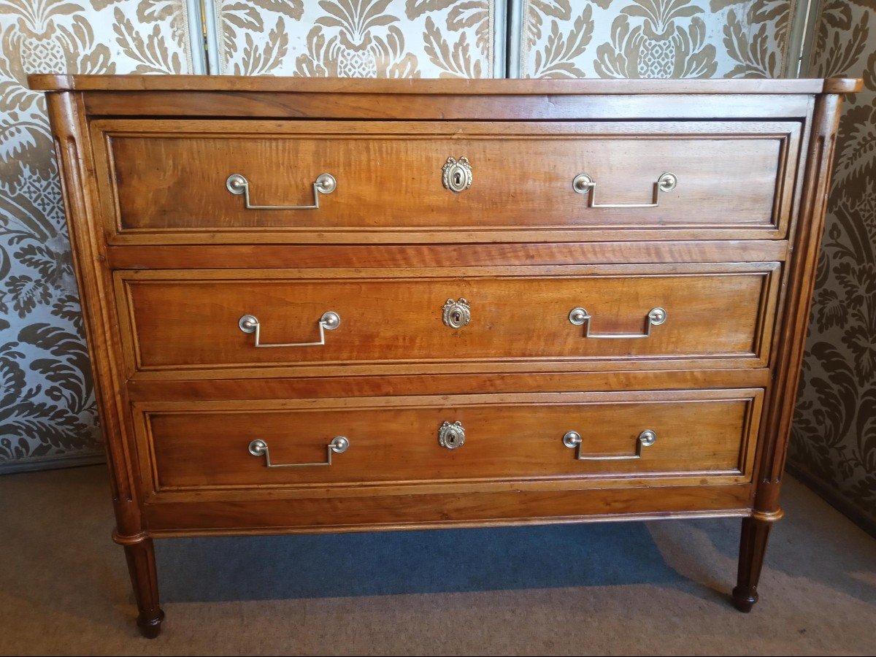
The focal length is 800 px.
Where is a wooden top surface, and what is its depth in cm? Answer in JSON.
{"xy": [469, 86], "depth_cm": 114.0}
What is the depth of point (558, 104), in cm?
116.4
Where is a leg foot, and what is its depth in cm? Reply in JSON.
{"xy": [144, 582], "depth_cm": 133.9}
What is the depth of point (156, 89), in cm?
112.0
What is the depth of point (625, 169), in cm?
119.9
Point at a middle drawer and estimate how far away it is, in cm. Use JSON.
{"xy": [447, 315], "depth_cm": 123.5}
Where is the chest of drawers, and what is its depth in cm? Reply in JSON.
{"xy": [441, 296], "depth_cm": 123.0}
